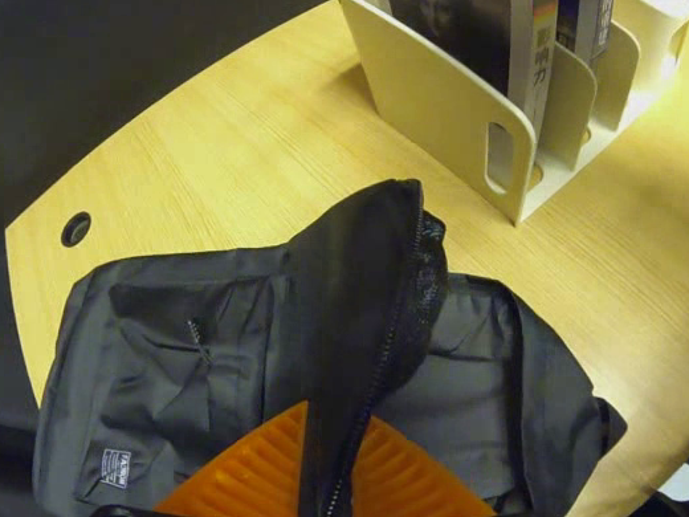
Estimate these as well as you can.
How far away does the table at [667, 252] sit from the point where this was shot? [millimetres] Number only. 309
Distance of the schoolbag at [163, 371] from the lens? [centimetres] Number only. 30.6
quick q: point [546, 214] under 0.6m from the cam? Yes.
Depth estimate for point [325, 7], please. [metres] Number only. 0.578
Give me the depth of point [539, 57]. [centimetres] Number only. 24.1
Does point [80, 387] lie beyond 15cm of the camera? Yes.
